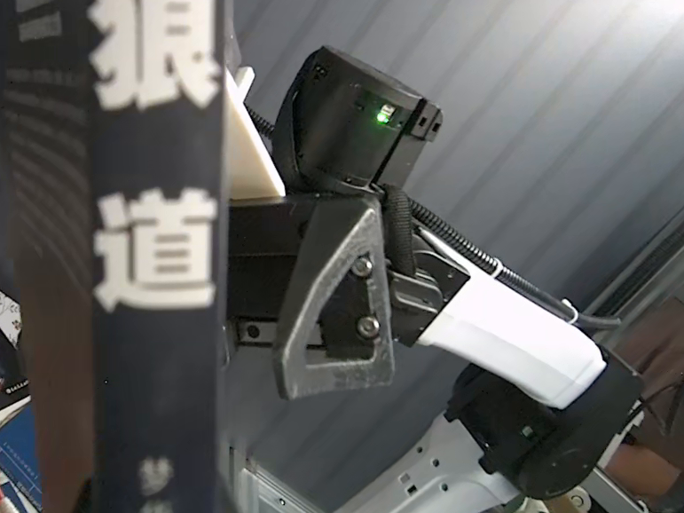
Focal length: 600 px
distance camera to the spot at (344, 113) = 0.29 metres
viewer distance to the spot at (352, 119) = 0.29 metres
which nearer the spot at (452, 443) vs the spot at (466, 185) = the spot at (452, 443)
camera-to-spot at (395, 148) distance = 0.32 metres
depth at the spot at (651, 10) = 0.78 metres
3D distance between the spot at (651, 10) and the spot at (344, 113) = 0.62 metres
camera-to-spot at (509, 494) distance = 0.55 metres
